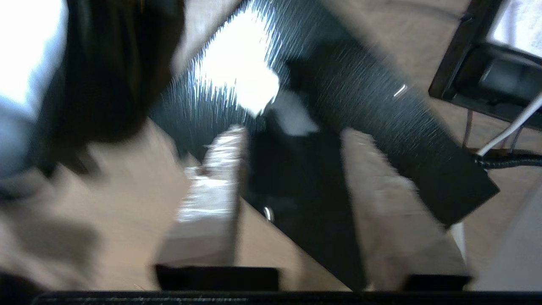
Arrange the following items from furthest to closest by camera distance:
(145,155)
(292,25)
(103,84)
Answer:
(145,155), (103,84), (292,25)

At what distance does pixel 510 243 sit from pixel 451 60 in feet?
0.999

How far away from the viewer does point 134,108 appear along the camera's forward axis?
34.5cm

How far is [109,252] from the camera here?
0.446 m

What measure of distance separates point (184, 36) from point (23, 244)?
0.424 m

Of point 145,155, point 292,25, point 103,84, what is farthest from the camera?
point 145,155

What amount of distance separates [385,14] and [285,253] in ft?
1.218

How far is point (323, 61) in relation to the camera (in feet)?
0.678

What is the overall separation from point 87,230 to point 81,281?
0.106 metres

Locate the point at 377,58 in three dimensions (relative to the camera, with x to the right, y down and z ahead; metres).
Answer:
(0.084, -0.073, 0.207)

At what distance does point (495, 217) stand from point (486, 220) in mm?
13

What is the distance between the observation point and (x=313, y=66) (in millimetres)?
210

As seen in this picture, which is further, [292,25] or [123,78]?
[123,78]

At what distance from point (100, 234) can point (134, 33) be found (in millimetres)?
324

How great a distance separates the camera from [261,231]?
0.433 m

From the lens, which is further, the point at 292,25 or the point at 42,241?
the point at 42,241

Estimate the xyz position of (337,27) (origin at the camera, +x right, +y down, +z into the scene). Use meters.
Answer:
(0.050, -0.092, 0.198)

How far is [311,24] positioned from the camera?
0.656ft

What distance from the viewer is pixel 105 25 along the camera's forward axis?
0.787 feet

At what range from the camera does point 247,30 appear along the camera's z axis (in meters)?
0.206

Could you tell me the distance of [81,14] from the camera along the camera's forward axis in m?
0.217

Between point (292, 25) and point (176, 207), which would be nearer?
point (292, 25)

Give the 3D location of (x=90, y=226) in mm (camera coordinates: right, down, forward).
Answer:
(-282, 115, 429)
